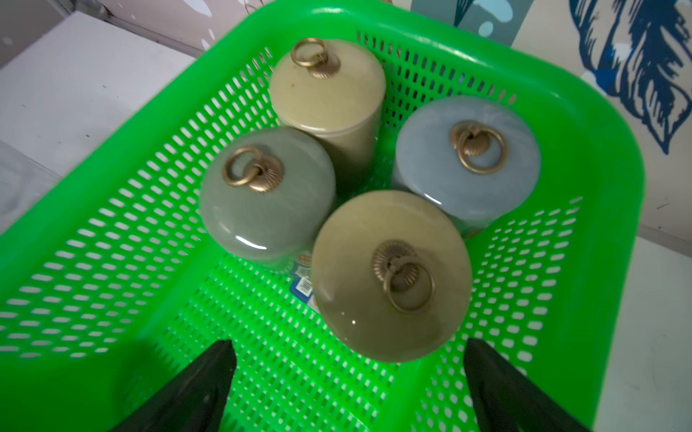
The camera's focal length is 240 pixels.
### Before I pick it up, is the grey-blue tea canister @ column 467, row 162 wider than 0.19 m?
nope

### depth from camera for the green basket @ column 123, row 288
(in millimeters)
173 mm

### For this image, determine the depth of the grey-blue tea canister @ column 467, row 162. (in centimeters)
12.9 cm

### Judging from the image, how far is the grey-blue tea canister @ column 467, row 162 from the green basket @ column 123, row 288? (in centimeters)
24.0 cm

